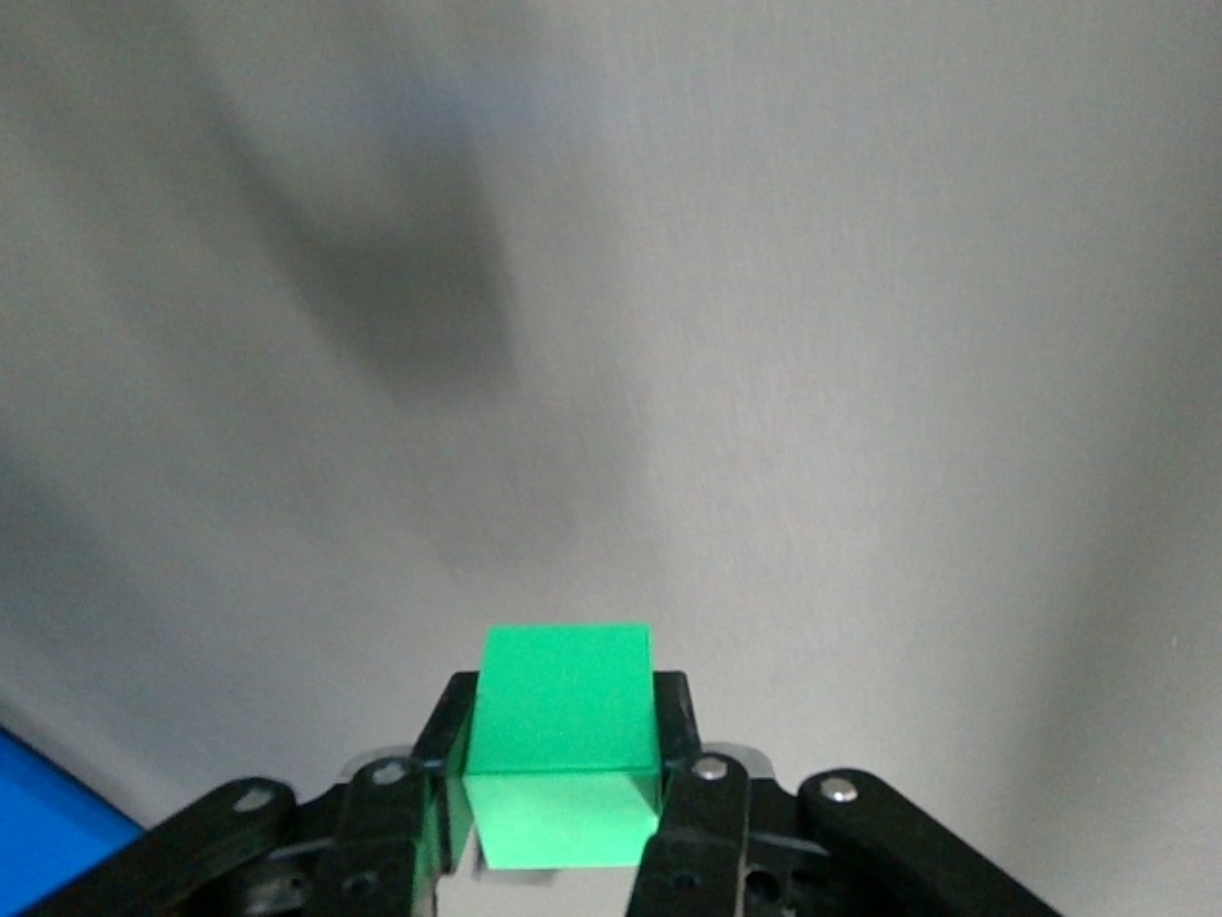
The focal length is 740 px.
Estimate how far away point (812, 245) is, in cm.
19.6
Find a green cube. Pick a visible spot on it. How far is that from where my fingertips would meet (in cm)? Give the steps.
Where the fingertips would meet: at (570, 746), depth ≈ 16.4 cm
Green cube: at (562, 782), depth ≈ 12.6 cm
Forward = object depth − fingertip depth = 12.6 − 16.4 = -3.8 cm
Right of the fingertips ≈ 0.1 cm
Down from the fingertips ≈ -0.8 cm
Distance = √(forward² + right² + down²) = √((-3.8)² + 0.1² + (-0.8)²) = 3.9 cm
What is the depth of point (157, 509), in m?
0.23
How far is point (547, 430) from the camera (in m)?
0.22
